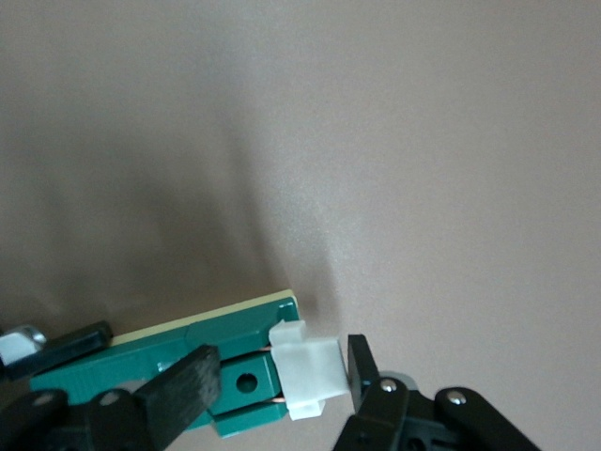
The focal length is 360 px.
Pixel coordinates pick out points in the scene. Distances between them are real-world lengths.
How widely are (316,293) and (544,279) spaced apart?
0.143 meters

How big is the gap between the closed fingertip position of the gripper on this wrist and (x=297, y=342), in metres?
0.022

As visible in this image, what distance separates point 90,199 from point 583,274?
11.38 inches

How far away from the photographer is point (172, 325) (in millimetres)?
182

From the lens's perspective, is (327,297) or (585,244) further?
(585,244)

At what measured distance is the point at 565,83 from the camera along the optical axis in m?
0.215

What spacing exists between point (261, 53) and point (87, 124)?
9.3cm

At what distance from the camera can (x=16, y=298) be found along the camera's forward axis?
0.176m

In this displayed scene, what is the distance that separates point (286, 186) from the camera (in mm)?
194

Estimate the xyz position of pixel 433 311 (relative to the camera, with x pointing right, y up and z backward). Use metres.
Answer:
(0.076, -0.049, -0.212)

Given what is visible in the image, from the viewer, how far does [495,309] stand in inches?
8.61

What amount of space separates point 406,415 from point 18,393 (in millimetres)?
188

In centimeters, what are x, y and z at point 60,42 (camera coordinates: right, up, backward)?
(-11.6, 8.8, -17.2)

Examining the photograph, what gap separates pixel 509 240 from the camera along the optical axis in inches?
8.54

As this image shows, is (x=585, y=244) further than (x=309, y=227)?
Yes

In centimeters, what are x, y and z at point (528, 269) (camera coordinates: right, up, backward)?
(13.8, -2.6, -22.0)

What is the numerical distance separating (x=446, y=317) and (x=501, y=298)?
0.037 m

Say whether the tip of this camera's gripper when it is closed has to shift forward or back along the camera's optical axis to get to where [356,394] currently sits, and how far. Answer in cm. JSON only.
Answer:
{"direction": "back", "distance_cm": 3.4}

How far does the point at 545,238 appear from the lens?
8.69 inches

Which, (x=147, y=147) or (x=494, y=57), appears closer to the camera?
(x=147, y=147)

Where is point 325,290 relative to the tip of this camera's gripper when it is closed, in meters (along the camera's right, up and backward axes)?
(0.023, 0.025, -0.037)

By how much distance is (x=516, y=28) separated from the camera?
208 millimetres

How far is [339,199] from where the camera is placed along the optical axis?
0.199m

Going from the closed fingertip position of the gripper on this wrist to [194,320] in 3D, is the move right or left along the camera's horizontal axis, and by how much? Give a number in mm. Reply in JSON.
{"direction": "left", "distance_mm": 43}

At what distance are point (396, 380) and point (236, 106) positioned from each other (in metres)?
0.147
